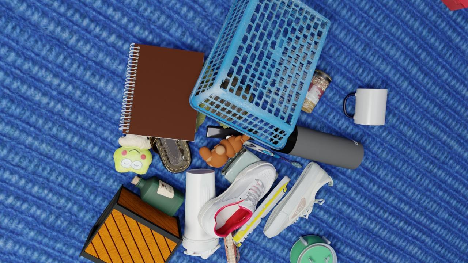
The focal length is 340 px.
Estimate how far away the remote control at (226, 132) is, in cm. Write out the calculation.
Edges: (206, 131), (243, 134)
Physical span across the view ≈ 9.7 cm
Span in the image = √((243 − 206)² + (134 − 131)²) = 37 px
Depth = focal length × physical span / span in the image = 340 × 9.7 / 37 = 89.1 cm
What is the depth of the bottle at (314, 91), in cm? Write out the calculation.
Edges: (324, 72), (309, 113)
Physical span across the view ≈ 11.6 cm
Span in the image = √((324 − 309)² + (113 − 72)²) = 44 px
Depth = focal length × physical span / span in the image = 340 × 11.6 / 44 = 89.6 cm
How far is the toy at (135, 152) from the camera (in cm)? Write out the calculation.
Edges: (138, 135), (138, 174)
Physical span across the view ≈ 9.6 cm
Span in the image = 174 − 135 = 39 px
Depth = focal length × physical span / span in the image = 340 × 9.6 / 39 = 83.7 cm
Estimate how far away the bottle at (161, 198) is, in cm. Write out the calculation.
Edges: (133, 178), (180, 206)
Physical span across the view ≈ 13.8 cm
Span in the image = √((180 − 133)² + (206 − 178)²) = 55 px
Depth = focal length × physical span / span in the image = 340 × 13.8 / 55 = 85.3 cm
